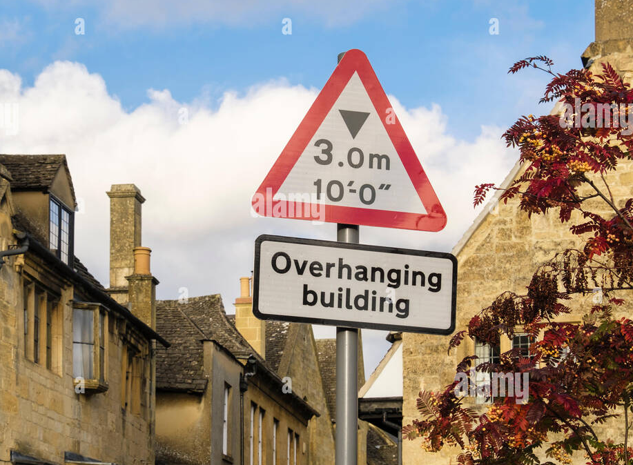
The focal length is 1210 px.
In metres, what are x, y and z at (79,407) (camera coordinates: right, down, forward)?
(-4.35, 3.21, 22.18)

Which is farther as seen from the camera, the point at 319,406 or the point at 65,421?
the point at 319,406

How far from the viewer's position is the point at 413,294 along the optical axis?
4583mm

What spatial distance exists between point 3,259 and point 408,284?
1449cm

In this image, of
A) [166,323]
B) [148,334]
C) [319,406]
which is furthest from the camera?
[319,406]

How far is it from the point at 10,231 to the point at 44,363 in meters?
3.03

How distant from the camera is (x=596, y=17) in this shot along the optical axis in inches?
785

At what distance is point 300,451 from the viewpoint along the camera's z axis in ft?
139

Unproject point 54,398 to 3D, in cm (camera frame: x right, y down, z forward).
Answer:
(-449, 284, 2068)

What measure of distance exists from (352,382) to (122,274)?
27.9m

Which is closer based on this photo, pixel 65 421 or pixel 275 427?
pixel 65 421

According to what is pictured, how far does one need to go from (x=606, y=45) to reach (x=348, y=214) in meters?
16.1

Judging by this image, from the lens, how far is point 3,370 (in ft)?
59.4

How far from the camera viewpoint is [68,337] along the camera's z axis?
72.1 ft

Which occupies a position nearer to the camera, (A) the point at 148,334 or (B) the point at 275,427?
(A) the point at 148,334

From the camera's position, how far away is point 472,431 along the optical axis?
30.1ft

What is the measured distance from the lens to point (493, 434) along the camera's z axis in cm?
876

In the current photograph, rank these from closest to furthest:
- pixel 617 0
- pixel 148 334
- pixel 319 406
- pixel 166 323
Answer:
1. pixel 617 0
2. pixel 148 334
3. pixel 166 323
4. pixel 319 406

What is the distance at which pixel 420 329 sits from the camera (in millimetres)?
4614

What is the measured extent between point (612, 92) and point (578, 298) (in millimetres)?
10467

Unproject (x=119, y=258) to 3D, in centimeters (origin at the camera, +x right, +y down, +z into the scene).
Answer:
(-521, 68, 3201)

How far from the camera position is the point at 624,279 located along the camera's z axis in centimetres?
952

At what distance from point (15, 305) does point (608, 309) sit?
1122 centimetres
